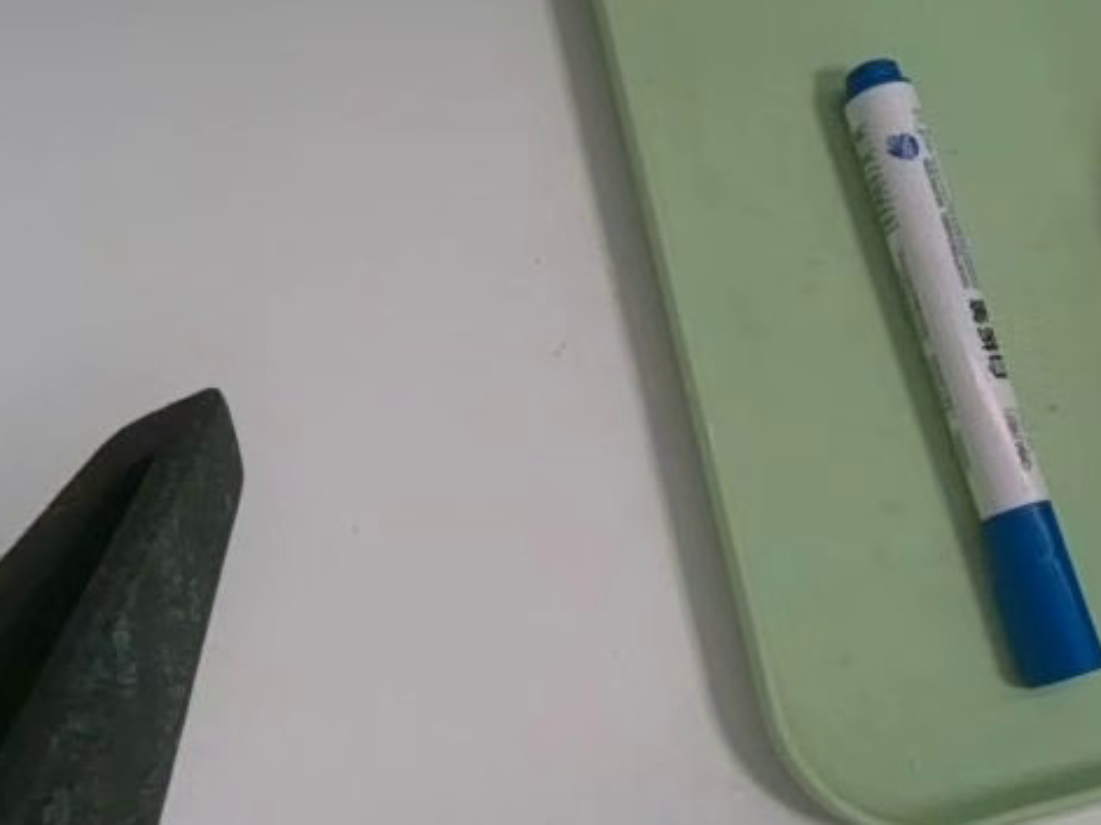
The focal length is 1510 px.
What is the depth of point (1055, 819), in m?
0.33
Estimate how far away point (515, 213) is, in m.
0.33
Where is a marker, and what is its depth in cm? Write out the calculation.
Pixel: (1046, 625)
Endpoints: (861, 66), (1065, 678)
Size in the image = √((1065 - 861)² + (678 - 66)²) = 645 px
Real size ≈ 14.2 cm
Distance = focal length × real size / size in the image = 1510 × 14.2 / 645 = 33.2 cm
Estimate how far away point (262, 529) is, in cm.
29.7
